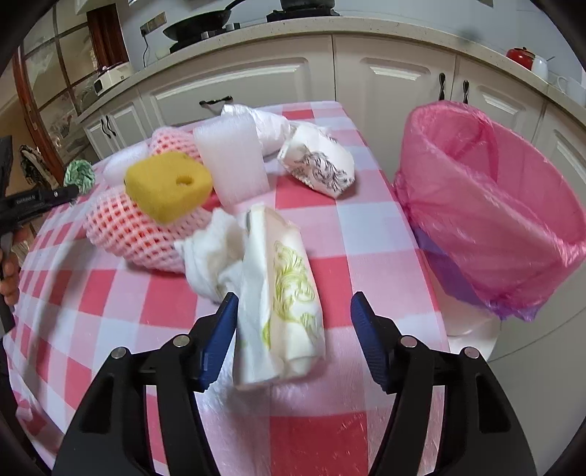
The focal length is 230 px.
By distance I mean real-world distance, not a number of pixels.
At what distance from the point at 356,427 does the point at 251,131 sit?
0.224 meters

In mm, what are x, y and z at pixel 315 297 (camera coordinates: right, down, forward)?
(11, 30, 118)

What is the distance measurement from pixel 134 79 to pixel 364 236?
0.939 m

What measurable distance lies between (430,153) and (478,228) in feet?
0.205

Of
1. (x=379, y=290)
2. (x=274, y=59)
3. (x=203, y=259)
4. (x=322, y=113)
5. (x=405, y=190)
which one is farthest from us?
(x=274, y=59)

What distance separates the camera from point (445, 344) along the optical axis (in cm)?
11.6

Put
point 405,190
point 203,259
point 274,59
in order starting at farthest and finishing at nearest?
1. point 274,59
2. point 405,190
3. point 203,259

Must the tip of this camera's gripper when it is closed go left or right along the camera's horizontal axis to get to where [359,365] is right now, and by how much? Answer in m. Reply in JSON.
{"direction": "right", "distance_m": 0.038}

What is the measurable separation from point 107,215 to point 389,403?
238 mm

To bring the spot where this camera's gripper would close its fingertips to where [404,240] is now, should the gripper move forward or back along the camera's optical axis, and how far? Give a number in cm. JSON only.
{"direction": "forward", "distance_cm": 4.3}

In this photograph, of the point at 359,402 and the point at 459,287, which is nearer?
the point at 359,402

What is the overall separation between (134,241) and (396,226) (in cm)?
21.7

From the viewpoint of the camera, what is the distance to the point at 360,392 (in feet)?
0.355

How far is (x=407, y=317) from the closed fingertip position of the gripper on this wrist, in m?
0.076

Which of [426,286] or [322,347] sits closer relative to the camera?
[322,347]

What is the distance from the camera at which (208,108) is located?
0.606m

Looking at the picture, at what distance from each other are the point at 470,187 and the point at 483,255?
0.165 ft

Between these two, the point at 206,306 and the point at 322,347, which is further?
the point at 206,306

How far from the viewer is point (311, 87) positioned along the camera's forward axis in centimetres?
48.1

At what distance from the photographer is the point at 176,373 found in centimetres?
5.6

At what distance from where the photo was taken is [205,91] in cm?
55.3

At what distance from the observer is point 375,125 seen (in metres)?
0.511

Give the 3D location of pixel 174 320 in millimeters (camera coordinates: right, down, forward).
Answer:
(-92, 60, 148)

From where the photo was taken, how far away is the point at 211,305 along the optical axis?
15.4 cm

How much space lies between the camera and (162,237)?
6.00 inches

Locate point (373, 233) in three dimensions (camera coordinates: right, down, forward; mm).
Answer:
(66, -7, 180)

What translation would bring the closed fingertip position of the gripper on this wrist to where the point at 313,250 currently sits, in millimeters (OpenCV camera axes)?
(14, -29, 46)
